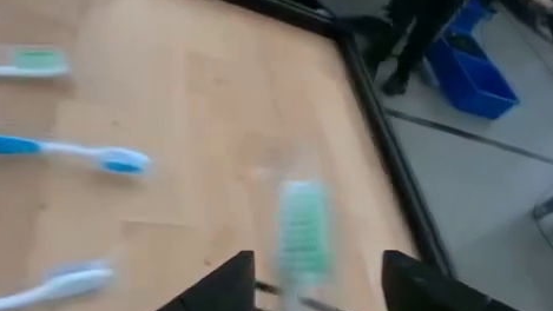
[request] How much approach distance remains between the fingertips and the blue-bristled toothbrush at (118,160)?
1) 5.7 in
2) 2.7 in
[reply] 1
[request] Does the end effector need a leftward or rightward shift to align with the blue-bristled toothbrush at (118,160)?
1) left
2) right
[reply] 1
